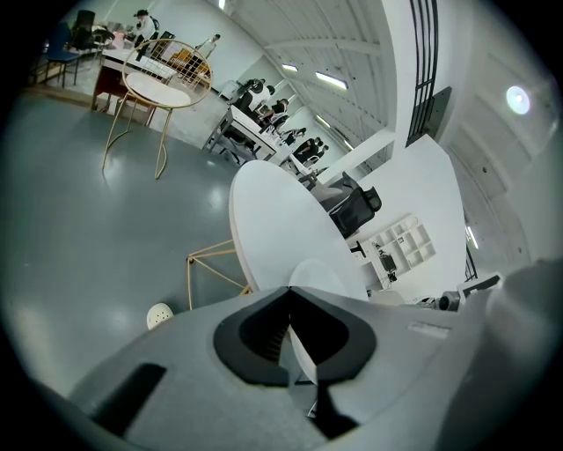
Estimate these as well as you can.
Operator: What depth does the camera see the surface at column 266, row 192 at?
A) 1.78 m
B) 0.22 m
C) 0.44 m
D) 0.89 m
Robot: B) 0.22 m
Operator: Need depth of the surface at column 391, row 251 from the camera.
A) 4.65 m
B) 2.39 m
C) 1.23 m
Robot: B) 2.39 m
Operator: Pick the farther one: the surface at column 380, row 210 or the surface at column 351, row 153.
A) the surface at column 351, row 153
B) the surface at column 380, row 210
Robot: B) the surface at column 380, row 210
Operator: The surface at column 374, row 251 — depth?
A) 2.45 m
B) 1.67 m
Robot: A) 2.45 m
